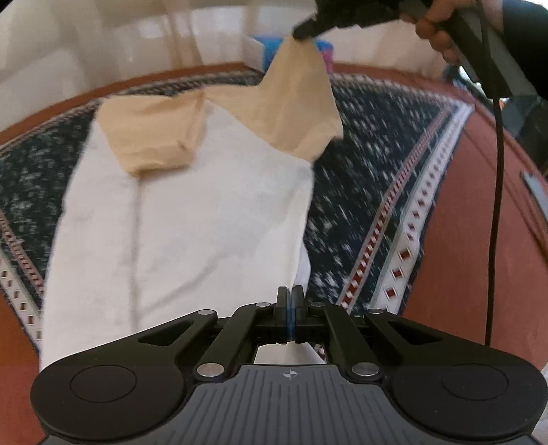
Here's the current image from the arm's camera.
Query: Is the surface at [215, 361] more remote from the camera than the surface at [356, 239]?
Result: No
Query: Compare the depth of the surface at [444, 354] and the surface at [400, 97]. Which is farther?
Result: The surface at [400, 97]
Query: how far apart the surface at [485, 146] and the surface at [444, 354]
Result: About 479 mm
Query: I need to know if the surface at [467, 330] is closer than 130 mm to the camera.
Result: No
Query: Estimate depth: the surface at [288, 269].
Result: About 199 mm
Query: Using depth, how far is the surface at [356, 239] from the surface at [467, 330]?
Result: About 142 mm
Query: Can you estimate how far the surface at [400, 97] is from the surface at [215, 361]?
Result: About 482 mm
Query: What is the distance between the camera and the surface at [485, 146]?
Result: About 350 mm
